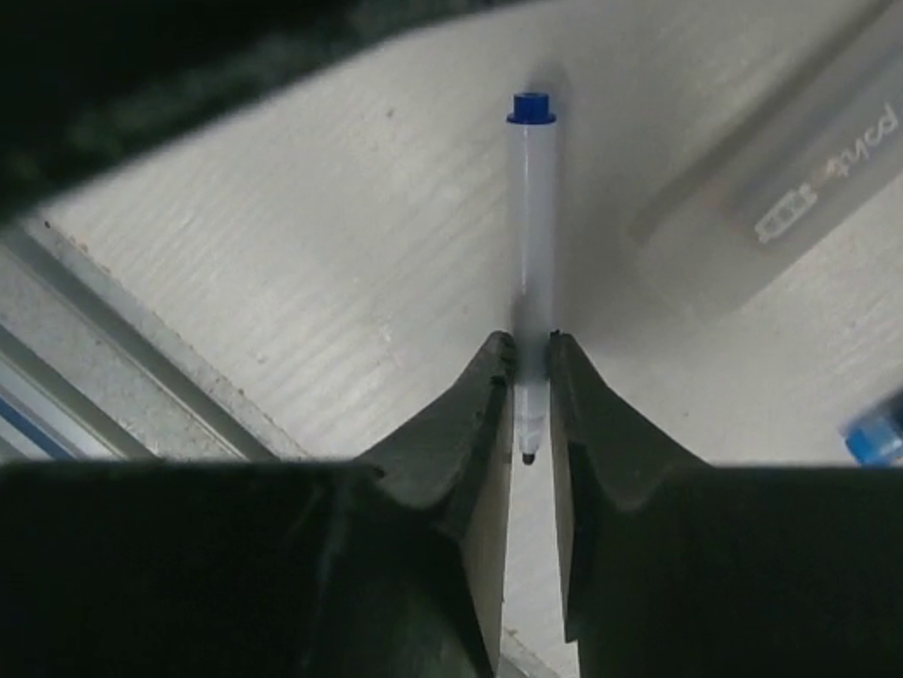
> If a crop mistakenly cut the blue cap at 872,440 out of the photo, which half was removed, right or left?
Right.
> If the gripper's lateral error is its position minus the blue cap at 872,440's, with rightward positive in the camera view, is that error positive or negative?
Negative.
